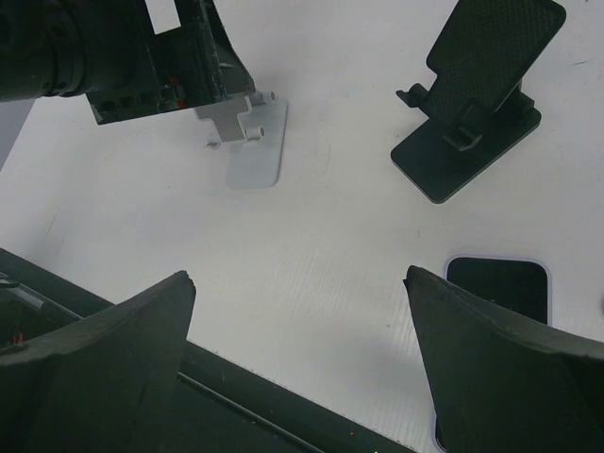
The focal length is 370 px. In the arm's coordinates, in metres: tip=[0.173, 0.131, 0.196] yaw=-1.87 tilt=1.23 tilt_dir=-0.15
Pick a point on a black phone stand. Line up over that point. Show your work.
Black phone stand: pixel (478, 110)
Spot straight below the gripper: (387, 315)
Error right in the picture ≈ 0.086 m
Error up in the picture ≈ 0.130 m
Picture right, in the arm's axes = (cos(yaw), sin(yaw)) = (cos(-1.87), sin(-1.87)) = (-0.295, -0.956)
Picture up, in the arm's axes = (-sin(yaw), cos(yaw)) = (0.956, -0.295)
Move = error right × picture right + error up × picture up = 0.086 × (-0.295, -0.956) + 0.130 × (0.956, -0.295) = (0.099, -0.121) m
New position = tip + move = (0.173, 0.131) + (0.099, -0.121) = (0.272, 0.010) m
Distance to move = √(0.099² + (-0.121)²) = 0.156 m
Lined up to begin with (within 0.02 m)? 0.156 ≥ 0.02, so no
